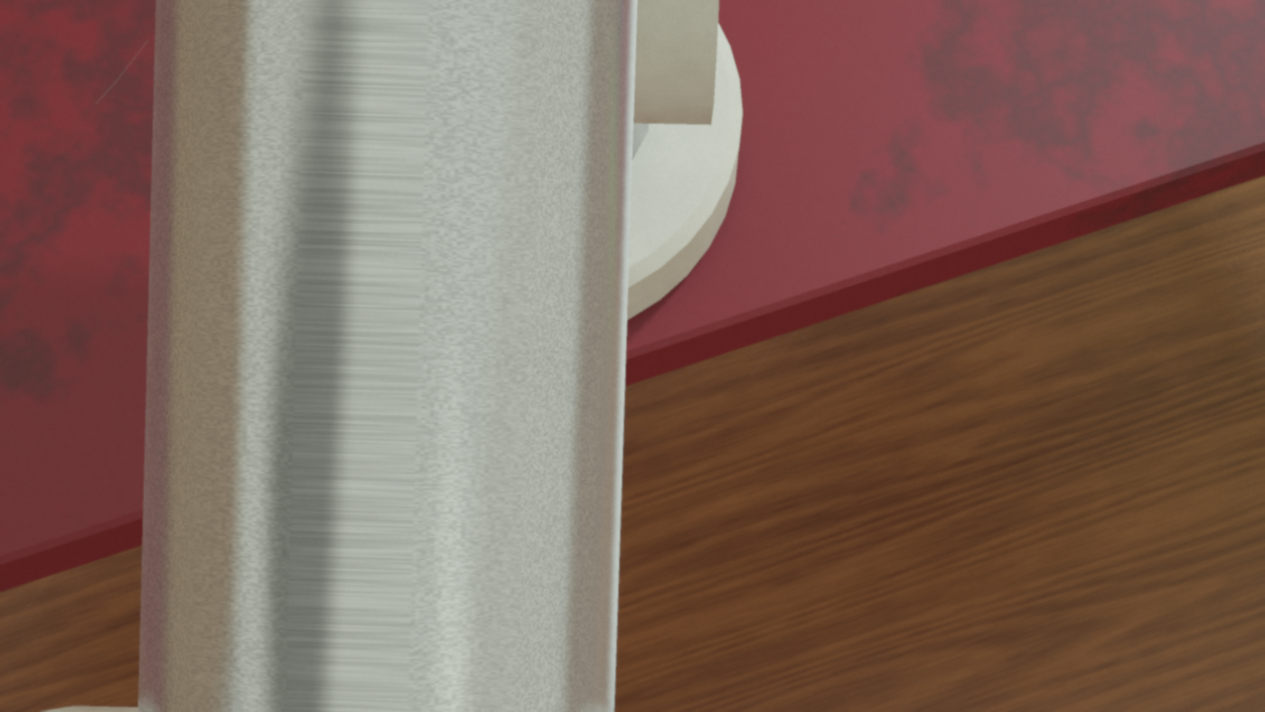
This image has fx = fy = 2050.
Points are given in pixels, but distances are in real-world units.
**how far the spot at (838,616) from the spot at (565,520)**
approx. 3.8 feet

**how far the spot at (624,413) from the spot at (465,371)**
approx. 3.9 feet

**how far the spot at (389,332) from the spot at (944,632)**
approx. 3.9 feet

